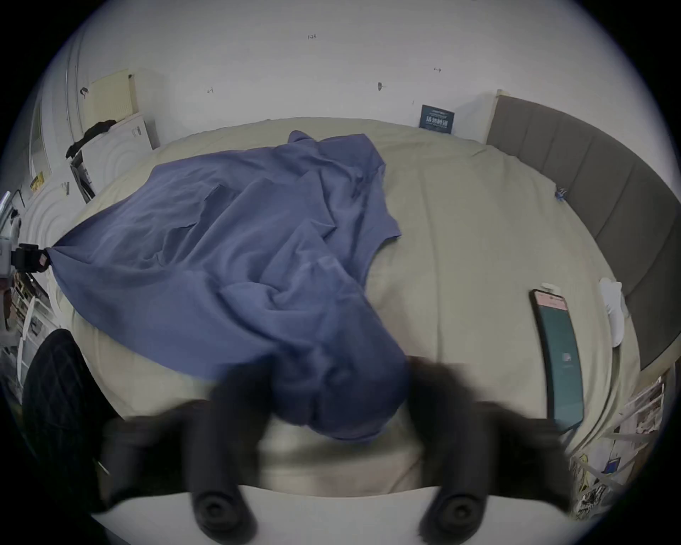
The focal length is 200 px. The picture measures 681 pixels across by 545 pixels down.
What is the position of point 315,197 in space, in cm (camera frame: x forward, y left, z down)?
(29.0, 3.8, -11.4)

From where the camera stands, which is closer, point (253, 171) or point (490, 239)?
point (490, 239)

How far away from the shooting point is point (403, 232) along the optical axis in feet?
0.694

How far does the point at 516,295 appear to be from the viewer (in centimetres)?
15.9

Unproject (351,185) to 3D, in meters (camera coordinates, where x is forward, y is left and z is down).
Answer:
(0.239, -0.013, -0.110)

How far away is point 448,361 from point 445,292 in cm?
6.3

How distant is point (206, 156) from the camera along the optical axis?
320mm

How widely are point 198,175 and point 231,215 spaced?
163mm

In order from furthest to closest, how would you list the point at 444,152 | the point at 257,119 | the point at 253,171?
the point at 257,119 → the point at 444,152 → the point at 253,171

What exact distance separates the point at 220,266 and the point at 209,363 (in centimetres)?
11.4

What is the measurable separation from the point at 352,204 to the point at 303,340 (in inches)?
6.38

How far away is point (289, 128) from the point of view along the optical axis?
561 millimetres

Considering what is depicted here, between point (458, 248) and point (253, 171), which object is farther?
point (253, 171)

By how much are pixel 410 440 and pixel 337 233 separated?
22.5 centimetres

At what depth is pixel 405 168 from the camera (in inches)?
12.53

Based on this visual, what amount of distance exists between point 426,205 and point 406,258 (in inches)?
4.30

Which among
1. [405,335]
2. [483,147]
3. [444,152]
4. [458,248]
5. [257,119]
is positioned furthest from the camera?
[257,119]

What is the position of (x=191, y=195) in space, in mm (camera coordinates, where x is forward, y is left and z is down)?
(329, 314, -162)

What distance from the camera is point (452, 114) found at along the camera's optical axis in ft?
2.364

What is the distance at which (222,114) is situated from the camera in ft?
2.695

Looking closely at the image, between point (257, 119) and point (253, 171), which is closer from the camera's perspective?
point (253, 171)

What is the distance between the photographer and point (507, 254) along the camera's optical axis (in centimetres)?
19.5

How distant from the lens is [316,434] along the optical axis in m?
0.129
